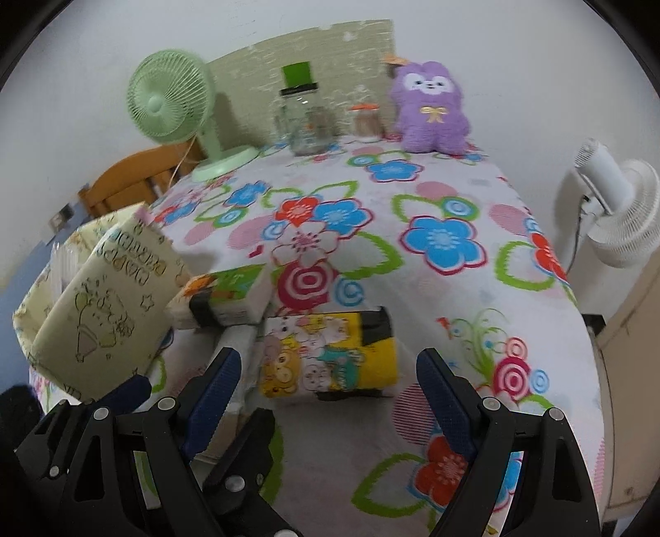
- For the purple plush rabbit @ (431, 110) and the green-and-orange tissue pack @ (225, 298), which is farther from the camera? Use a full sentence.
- Depth comparison of the purple plush rabbit @ (431, 110) and the green-and-orange tissue pack @ (225, 298): the farther is the purple plush rabbit.
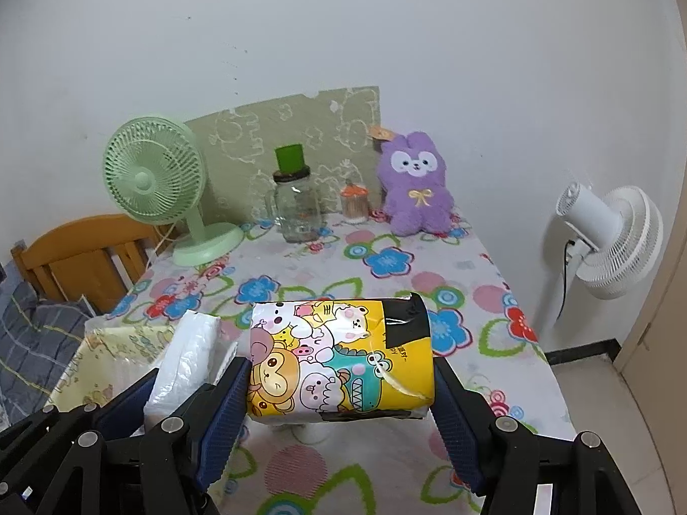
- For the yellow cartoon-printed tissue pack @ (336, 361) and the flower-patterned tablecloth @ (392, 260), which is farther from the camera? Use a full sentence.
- Depth comparison of the yellow cartoon-printed tissue pack @ (336, 361) and the flower-patterned tablecloth @ (392, 260): the farther is the flower-patterned tablecloth.
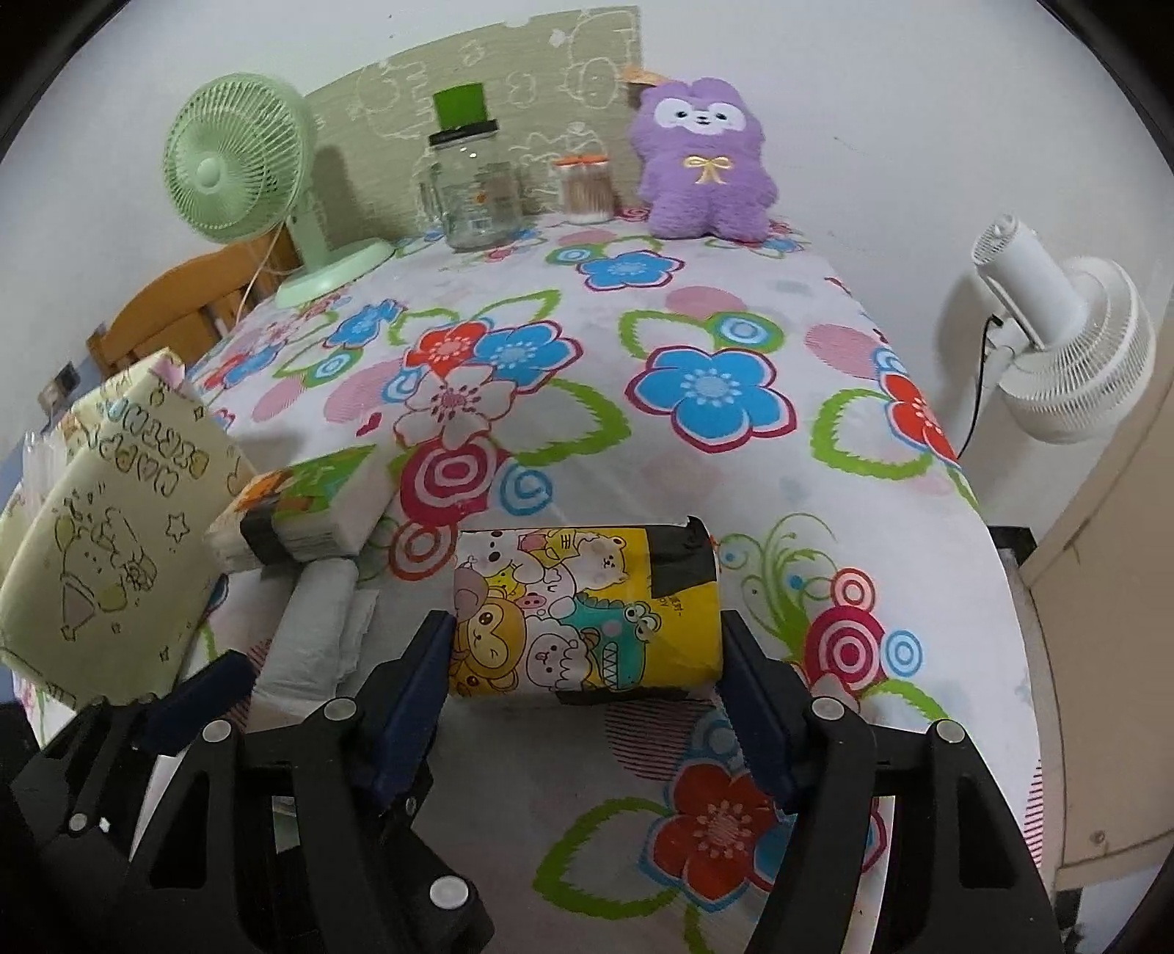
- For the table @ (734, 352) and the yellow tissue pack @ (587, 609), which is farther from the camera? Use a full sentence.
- Depth comparison of the table @ (734, 352) and the yellow tissue pack @ (587, 609): the farther is the table.
